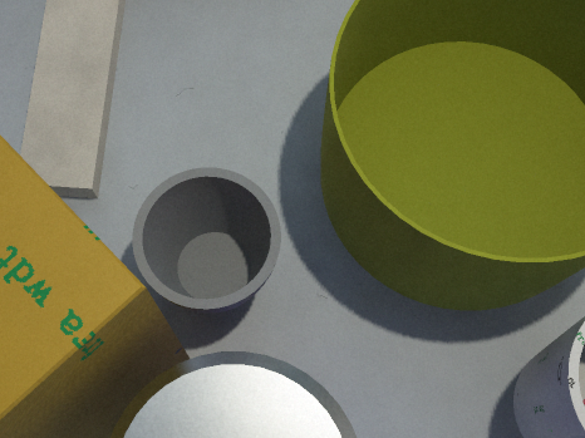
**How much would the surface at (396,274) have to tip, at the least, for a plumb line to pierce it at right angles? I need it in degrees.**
88 degrees

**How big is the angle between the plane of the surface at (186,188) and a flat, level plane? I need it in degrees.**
83 degrees

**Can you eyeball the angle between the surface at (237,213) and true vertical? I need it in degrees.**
13 degrees

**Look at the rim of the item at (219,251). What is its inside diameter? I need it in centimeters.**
4.8cm

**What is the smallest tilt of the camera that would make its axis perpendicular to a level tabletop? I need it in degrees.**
20 degrees

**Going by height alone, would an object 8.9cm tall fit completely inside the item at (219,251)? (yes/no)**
no

